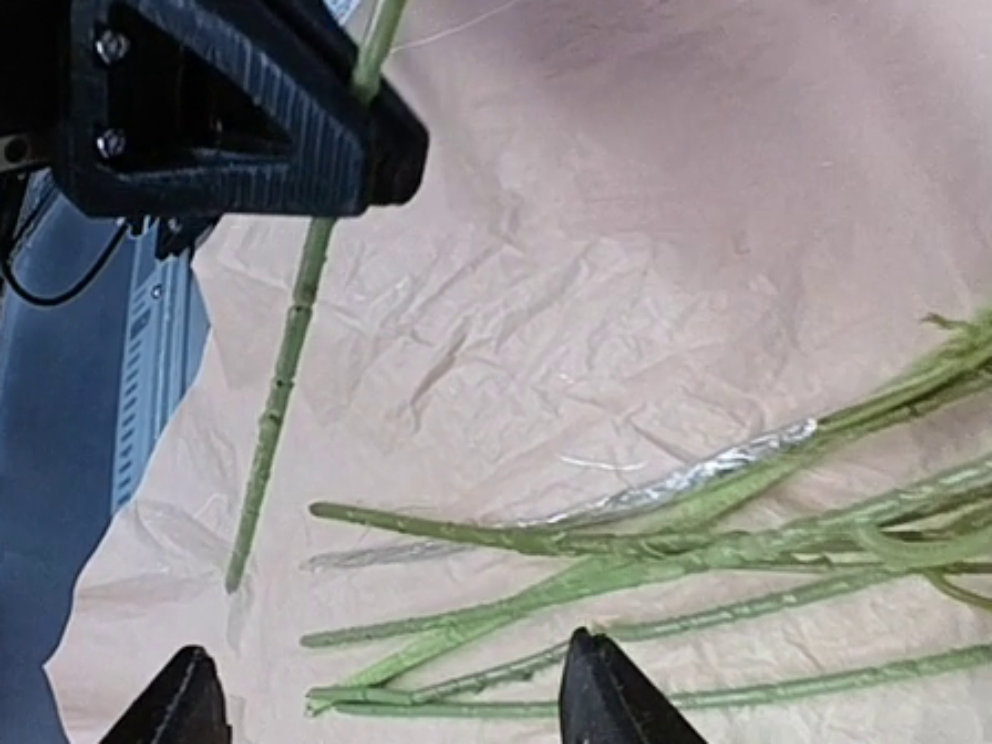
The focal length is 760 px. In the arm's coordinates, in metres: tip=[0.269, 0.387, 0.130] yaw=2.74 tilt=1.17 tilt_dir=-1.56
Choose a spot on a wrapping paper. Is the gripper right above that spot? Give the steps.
Wrapping paper: at (742, 63)
Going straight down, the gripper lands at: (713, 667)
Offset right in the picture ≈ 0.056 m
Offset up in the picture ≈ 0.172 m
Picture right, in the arm's axes = (cos(yaw), sin(yaw)) = (cos(2.74), sin(2.74)) = (-0.920, 0.391)
Picture up, in the arm's axes = (-sin(yaw), cos(yaw)) = (-0.391, -0.920)
Move = offset right · picture right + offset up · picture up = 0.056 · (-0.920, 0.391) + 0.172 · (-0.391, -0.920) = (-0.119, -0.136) m
New position = tip + move = (0.269, 0.387) + (-0.119, -0.136) = (0.150, 0.251) m
Length of the move = √((-0.119)² + (-0.136)²) = 0.181 m
Lined up (within 0.02 m)? 0.181 ≥ 0.02, so no
